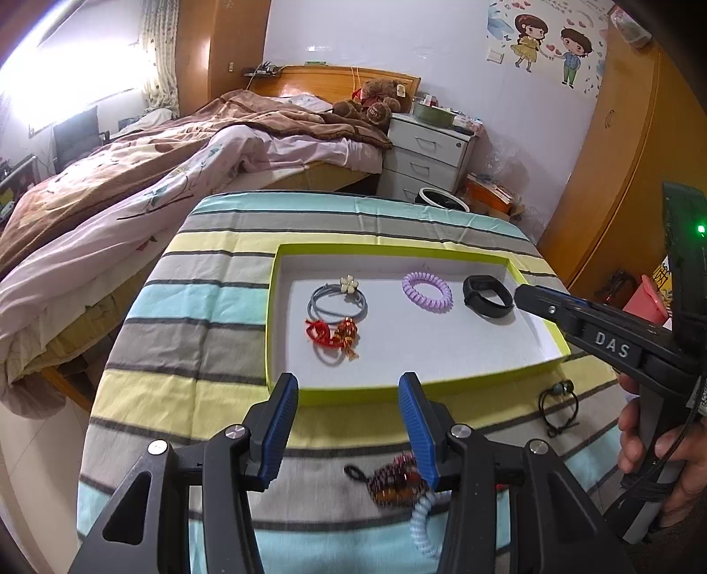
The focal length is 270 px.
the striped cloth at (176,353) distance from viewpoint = 18.2 centimetres.
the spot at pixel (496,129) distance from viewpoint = 116.3 centimetres.
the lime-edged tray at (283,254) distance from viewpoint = 25.4 centimetres.
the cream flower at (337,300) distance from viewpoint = 25.1 centimetres.
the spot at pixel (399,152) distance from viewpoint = 116.2 centimetres.
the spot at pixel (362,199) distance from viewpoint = 40.1 centimetres.
